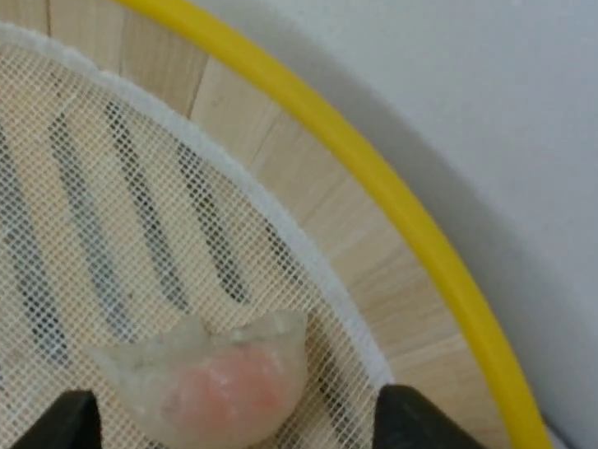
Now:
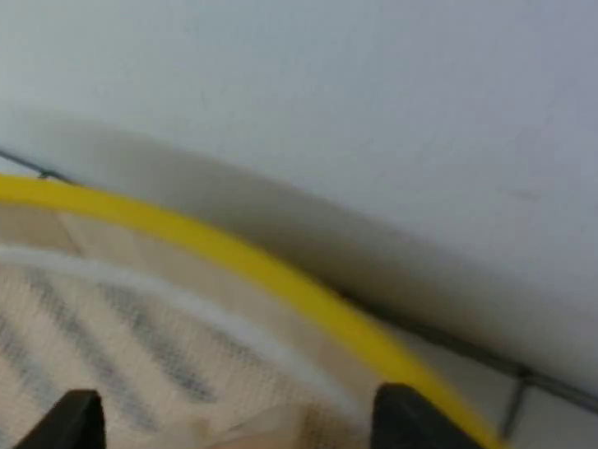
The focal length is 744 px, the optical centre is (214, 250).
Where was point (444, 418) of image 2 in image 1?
on the gripper
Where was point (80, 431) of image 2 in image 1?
on the gripper
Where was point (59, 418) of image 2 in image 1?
on the gripper
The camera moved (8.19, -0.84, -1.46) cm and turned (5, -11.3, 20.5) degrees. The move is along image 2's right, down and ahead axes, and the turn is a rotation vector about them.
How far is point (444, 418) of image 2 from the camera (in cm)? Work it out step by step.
Same point in image 1: it moves with the camera, so can't triangulate
Estimated depth ≈ 10.2 cm
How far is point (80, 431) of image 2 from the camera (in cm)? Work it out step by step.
Same point in image 1: it moves with the camera, so can't triangulate
Estimated depth ≈ 9.9 cm
